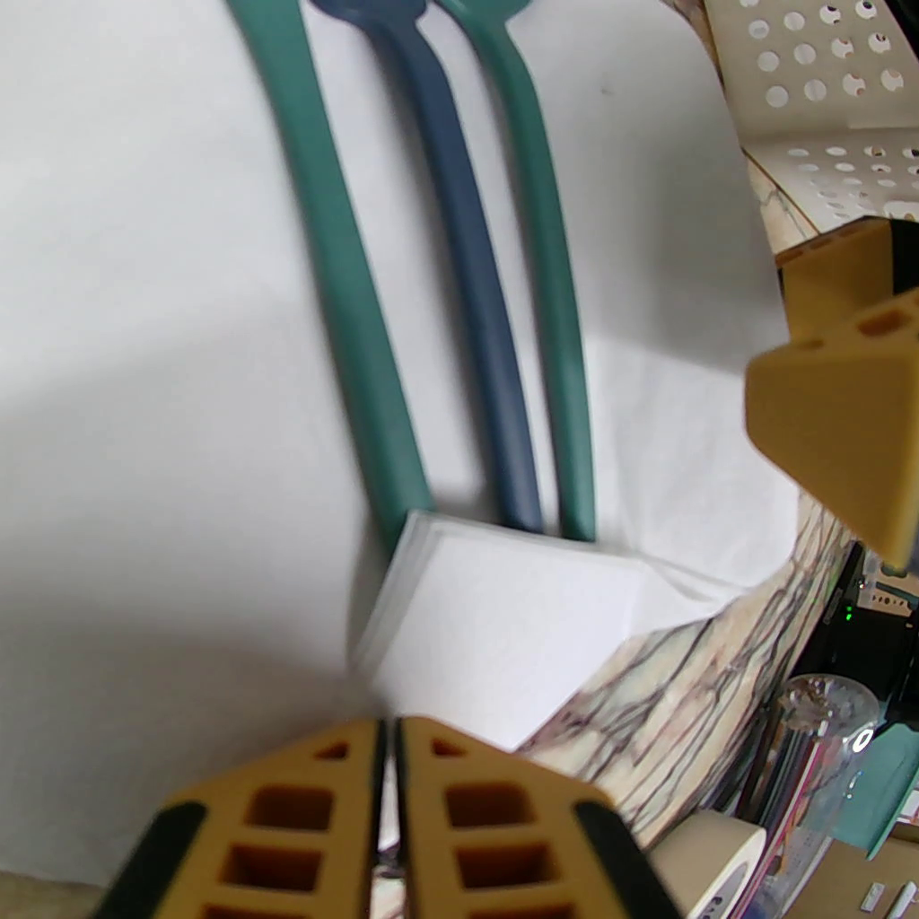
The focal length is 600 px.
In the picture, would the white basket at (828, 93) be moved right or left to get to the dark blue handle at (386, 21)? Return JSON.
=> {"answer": "left"}
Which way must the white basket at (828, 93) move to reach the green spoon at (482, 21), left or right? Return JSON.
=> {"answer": "left"}
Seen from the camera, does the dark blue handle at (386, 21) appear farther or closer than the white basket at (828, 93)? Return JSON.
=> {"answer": "closer"}
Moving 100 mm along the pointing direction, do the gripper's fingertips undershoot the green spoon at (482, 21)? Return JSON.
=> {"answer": false}
